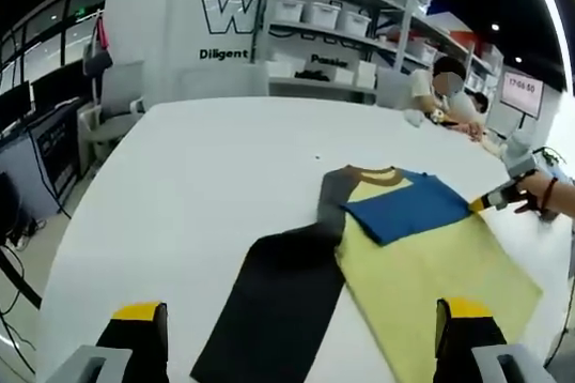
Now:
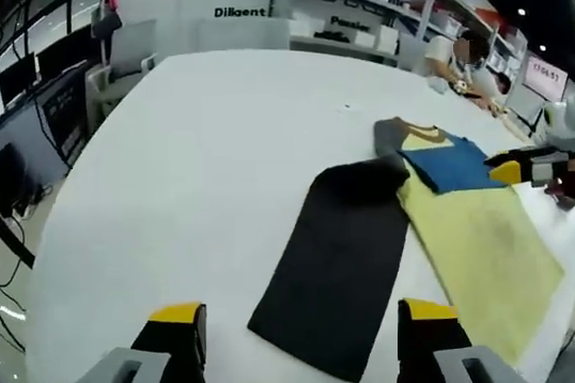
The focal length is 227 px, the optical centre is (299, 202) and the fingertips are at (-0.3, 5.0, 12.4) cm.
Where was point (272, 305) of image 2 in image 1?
[212, 357]
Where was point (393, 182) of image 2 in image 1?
[325, 246]
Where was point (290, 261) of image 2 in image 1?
[228, 319]
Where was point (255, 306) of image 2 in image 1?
[198, 356]
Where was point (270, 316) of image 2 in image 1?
[211, 366]
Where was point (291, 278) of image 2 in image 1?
[229, 333]
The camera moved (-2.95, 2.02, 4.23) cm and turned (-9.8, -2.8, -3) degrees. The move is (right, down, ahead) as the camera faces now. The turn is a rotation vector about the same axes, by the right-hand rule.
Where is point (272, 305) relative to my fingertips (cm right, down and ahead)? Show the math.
In image 1: (212, 357)
Lens distortion: too large to triangulate
Estimated depth ≈ 15.0 cm
Right of the camera ≈ -2.0 cm
Down from the camera ≈ 7.4 cm
From the fingertips = (right, down, depth) - fingertips = (-2.0, 7.4, 15.0) - (-0.3, 5.0, 12.4) = (-1.7, 2.4, 2.6) cm
Between the fingers? no
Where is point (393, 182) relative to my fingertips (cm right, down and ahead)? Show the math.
In image 1: (325, 246)
Lens distortion: too large to triangulate
Estimated depth ≈ 23.7 cm
Right of the camera ≈ 10.5 cm
Down from the camera ≈ -2.3 cm
From the fingertips = (right, down, depth) - fingertips = (10.5, -2.3, 23.7) - (-0.3, 5.0, 12.4) = (10.8, -7.3, 11.3) cm
Between the fingers? no
